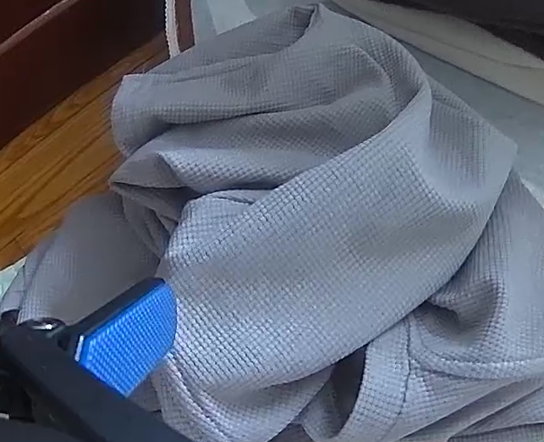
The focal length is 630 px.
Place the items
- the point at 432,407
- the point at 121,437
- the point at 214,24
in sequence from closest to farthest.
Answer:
the point at 121,437
the point at 432,407
the point at 214,24

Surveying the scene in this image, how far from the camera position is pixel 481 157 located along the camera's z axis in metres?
0.332

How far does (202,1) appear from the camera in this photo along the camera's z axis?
498mm

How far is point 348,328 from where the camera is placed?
0.980ft

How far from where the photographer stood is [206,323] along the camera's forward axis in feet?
0.954

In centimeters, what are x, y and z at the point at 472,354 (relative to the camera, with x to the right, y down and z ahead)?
(10.0, 7.0, 30.5)

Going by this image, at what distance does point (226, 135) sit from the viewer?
0.362m

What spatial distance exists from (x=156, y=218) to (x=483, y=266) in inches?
7.26

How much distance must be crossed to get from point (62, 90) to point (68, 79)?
0.012 metres

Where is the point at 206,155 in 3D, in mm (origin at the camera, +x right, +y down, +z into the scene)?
(-36, -35, 345)

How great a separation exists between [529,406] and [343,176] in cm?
15.4

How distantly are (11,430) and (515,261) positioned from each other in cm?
30.0

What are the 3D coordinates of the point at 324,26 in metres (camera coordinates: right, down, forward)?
(0.030, -0.114, 0.359)

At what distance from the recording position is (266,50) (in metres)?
0.377

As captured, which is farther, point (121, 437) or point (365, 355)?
point (365, 355)

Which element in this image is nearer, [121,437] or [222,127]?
[121,437]

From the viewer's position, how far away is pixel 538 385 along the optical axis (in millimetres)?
297

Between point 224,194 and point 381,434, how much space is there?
14.4 cm

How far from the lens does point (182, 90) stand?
367mm

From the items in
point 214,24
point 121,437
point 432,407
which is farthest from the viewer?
point 214,24

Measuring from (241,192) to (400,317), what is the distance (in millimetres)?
103

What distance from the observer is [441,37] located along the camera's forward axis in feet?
1.567

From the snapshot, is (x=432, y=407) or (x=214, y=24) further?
(x=214, y=24)
